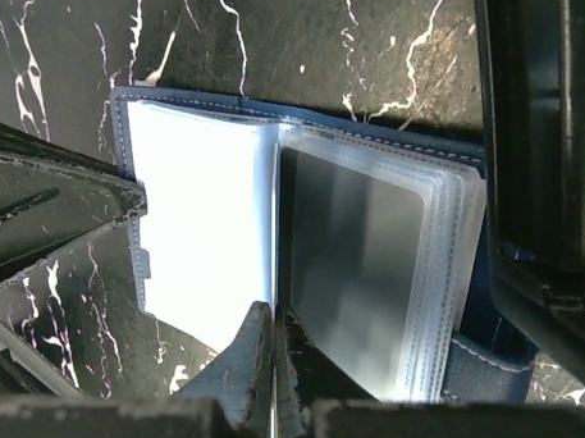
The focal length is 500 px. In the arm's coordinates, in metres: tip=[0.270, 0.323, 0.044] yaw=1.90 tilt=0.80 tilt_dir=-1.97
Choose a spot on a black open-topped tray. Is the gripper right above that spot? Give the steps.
Black open-topped tray: pixel (533, 131)
Going straight down, the gripper lands at: (319, 289)
Error right in the image: about 0.063 m
Error up in the image: about 0.060 m
Image right, in the arm's axes = (cos(yaw), sin(yaw)) = (cos(1.90), sin(1.90)) = (-0.323, 0.946)
Image up, in the arm's axes = (-sin(yaw), cos(yaw)) = (-0.946, -0.323)
Move = error right * image right + error up * image up = 0.063 * (-0.323, 0.946) + 0.060 * (-0.946, -0.323) = (-0.077, 0.040) m
New position = tip + move = (0.270, 0.323) + (-0.077, 0.040) = (0.193, 0.363) m
Distance to move = sqrt((-0.077)^2 + 0.040^2) = 0.087 m
Lined up (within 0.02 m)? 0.087 >= 0.02, so no
